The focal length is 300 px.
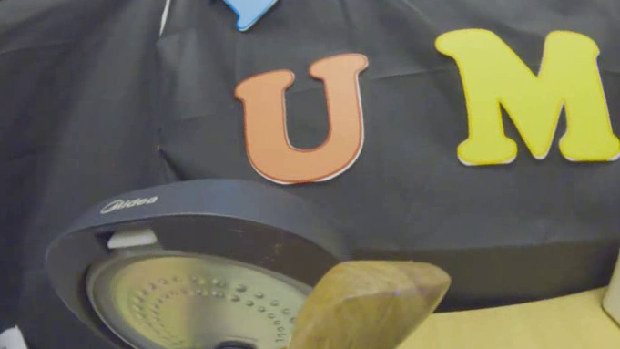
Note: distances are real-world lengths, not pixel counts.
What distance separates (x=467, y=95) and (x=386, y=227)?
1.184 ft

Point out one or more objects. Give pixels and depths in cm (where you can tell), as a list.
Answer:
- spoon [358,338]: 6.8 cm
- lid [194,292]

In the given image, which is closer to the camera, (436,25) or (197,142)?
(436,25)

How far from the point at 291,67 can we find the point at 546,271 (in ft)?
2.59

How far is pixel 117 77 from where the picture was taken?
0.79 m

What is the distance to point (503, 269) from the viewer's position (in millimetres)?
505

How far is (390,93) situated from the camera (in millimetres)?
614

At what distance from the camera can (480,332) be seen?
1.416 ft

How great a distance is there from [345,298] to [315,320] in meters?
0.01

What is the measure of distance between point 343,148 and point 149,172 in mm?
590

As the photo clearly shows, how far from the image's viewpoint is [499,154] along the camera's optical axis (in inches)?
20.06

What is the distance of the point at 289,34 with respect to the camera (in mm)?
726

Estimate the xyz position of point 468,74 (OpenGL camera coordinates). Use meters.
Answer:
(0.313, 0.249, -0.524)

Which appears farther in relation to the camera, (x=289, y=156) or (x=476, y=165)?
(x=289, y=156)

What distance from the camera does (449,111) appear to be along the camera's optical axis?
1.826 feet

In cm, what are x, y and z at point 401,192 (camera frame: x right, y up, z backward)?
(18.9, -3.6, -60.1)

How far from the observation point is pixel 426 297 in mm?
69

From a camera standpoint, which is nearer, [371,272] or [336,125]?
[371,272]
